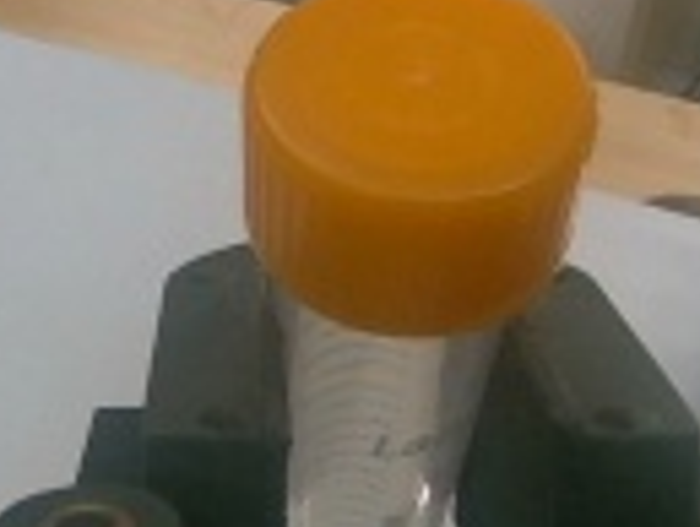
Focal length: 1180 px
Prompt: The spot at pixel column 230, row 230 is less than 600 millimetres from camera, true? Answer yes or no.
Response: Yes

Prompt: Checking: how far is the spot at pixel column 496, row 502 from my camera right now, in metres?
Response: 0.087 metres

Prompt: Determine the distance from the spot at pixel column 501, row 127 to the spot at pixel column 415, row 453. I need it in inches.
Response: 1.2 inches

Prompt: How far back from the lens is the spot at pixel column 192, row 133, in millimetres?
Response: 408 millimetres

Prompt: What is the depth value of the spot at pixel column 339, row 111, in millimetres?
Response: 62 millimetres

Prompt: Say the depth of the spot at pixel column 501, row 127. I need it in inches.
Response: 2.5 inches

